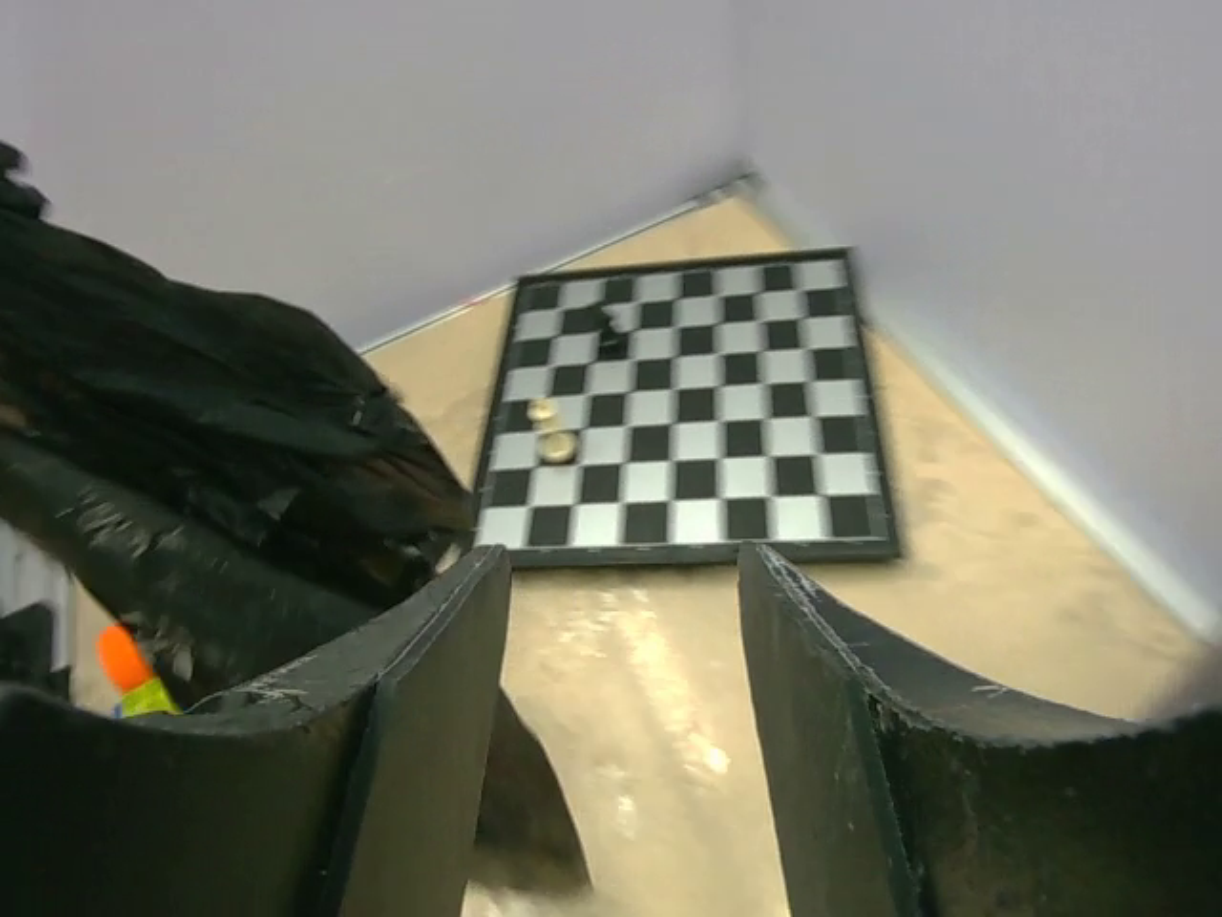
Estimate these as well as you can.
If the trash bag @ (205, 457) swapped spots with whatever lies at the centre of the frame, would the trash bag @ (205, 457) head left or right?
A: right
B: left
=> A
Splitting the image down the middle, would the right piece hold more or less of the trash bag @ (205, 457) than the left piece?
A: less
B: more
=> A
